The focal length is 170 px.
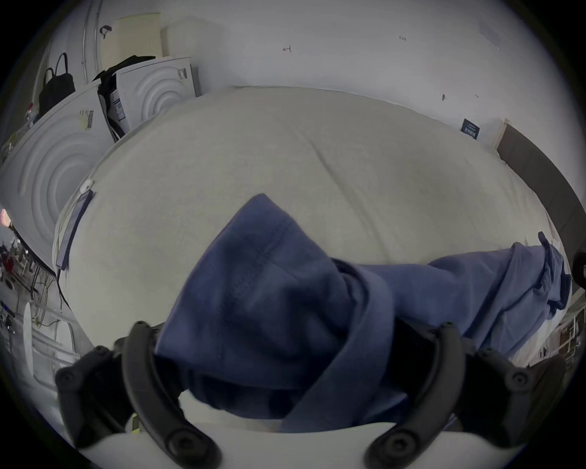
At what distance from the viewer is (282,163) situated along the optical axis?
176 mm

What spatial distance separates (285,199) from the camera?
14.7 cm

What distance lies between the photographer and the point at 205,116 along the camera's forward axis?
0.321 m

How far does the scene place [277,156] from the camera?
0.608ft

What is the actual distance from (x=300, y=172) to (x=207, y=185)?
97 mm

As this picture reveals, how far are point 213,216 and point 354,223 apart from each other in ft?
0.389

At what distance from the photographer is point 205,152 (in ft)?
0.669

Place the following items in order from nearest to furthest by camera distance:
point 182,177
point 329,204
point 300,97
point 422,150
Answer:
point 329,204 < point 182,177 < point 422,150 < point 300,97

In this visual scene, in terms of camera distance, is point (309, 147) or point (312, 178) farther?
point (309, 147)

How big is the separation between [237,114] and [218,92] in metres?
0.677

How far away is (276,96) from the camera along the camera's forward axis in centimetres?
42.8

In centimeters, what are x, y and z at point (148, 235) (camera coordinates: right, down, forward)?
(-14.1, 0.0, 13.1)

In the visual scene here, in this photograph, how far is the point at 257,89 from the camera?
0.606 meters

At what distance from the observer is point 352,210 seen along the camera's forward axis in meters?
0.140

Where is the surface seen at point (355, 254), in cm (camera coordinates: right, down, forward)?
(4.4, 1.4, 11.9)

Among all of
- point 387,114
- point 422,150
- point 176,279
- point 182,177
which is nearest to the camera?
point 176,279

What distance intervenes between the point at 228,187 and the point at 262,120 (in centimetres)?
19.2

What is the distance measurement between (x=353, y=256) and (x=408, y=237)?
0.057 m

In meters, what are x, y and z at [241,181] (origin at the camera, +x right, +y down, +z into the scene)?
(-0.051, -0.053, 0.162)

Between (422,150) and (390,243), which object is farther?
(422,150)

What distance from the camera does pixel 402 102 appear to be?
70.0 cm

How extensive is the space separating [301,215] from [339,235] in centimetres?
3.4
